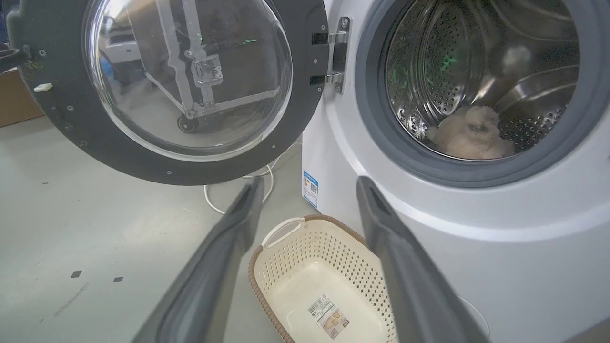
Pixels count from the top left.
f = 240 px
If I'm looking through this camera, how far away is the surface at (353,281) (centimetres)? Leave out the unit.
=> 56.1
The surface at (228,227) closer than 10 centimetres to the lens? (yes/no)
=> Yes
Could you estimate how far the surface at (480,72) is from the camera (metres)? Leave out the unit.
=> 0.595
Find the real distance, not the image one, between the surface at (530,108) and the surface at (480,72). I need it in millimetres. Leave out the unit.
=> 149
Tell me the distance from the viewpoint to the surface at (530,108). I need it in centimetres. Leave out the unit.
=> 52.7
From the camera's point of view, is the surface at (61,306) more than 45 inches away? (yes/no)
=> No
